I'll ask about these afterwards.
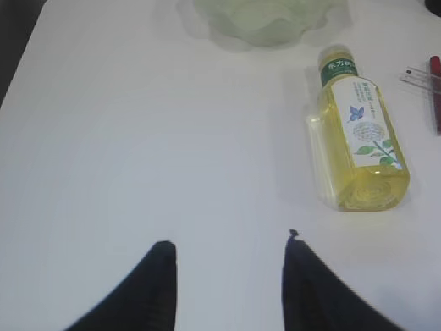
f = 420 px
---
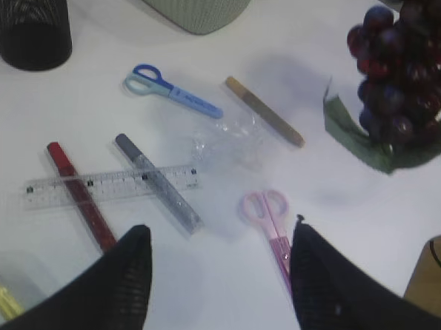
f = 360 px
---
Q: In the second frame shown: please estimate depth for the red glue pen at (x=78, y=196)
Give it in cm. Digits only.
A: 33.1
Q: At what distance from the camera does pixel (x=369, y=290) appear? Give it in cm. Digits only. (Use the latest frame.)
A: 8.1
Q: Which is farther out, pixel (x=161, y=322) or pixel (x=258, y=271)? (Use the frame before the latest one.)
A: pixel (x=258, y=271)
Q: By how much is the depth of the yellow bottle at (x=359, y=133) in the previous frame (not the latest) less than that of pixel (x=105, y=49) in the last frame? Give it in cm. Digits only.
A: 6.8
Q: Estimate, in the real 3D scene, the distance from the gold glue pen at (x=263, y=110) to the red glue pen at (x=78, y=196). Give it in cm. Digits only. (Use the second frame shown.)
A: 24.2
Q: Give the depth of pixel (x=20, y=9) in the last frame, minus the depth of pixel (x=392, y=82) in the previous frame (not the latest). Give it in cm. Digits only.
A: -17.0
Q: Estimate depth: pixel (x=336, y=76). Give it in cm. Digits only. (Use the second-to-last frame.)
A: 45.8
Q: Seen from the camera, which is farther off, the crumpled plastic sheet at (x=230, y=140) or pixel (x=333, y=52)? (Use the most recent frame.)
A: pixel (x=333, y=52)
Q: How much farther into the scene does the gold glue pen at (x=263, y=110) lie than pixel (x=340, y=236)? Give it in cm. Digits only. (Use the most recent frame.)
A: 6.6
